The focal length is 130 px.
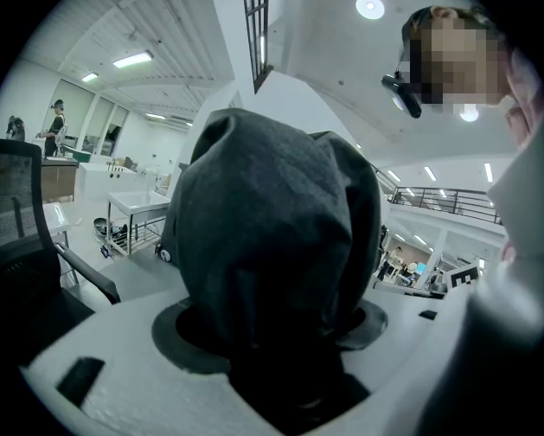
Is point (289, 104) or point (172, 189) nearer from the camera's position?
point (172, 189)

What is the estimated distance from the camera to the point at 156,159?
163.23 inches

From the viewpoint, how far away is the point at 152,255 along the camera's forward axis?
42.06 inches

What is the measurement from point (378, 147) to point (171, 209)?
8.933 metres

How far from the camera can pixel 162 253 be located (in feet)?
3.593

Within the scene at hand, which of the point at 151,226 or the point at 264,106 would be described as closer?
the point at 151,226

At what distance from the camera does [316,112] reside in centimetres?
218.6

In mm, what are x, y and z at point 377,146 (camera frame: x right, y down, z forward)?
(5769, -3879, 5434)

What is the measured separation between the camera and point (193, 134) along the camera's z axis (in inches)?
52.20

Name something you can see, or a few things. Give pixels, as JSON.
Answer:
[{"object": "black office chair", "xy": [28, 247]}, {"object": "folded dark grey umbrella", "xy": [272, 221]}]

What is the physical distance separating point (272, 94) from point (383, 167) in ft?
25.147

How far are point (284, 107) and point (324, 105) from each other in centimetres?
90.6

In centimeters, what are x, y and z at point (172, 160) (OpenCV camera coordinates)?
(-400.6, -231.3, 423.6)

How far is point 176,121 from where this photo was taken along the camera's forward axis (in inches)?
136.91

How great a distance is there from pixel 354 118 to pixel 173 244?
787.1cm

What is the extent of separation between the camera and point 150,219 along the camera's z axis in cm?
109.8

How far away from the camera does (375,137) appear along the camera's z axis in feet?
16.387

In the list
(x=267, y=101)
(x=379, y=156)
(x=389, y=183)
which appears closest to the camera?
(x=267, y=101)
